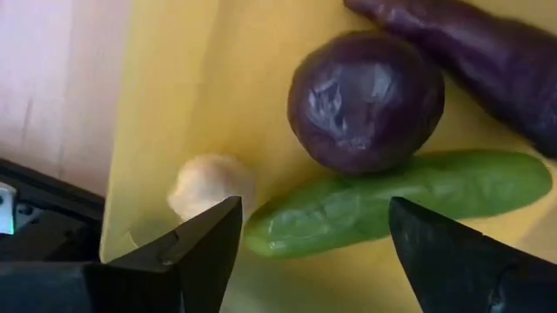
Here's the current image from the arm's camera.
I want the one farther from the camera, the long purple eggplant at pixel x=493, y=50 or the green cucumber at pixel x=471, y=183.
the green cucumber

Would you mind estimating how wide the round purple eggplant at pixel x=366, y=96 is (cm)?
5.7 cm

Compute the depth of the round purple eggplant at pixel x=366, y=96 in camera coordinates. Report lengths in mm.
106 mm

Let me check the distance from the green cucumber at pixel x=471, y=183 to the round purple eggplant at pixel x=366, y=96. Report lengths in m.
0.071 m

